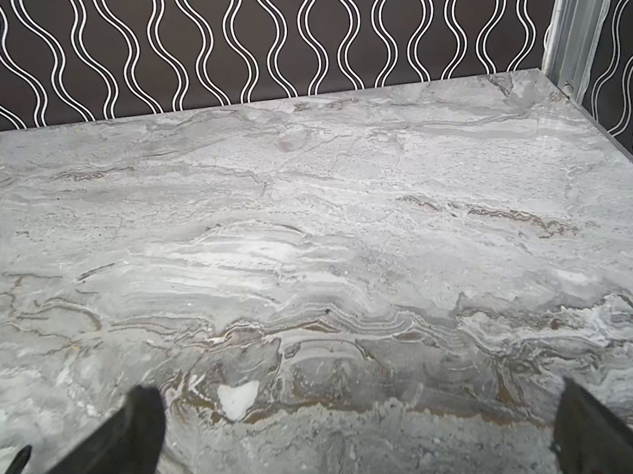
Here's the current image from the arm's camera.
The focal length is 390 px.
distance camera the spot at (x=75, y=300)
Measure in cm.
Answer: 28 cm.
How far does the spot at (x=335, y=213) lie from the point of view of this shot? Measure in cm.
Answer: 30 cm.
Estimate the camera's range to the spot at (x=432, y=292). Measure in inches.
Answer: 9 in.
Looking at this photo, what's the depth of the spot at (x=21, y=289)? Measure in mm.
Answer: 298 mm.
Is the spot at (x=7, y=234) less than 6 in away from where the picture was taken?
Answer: No.
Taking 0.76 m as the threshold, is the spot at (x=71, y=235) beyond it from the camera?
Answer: No.
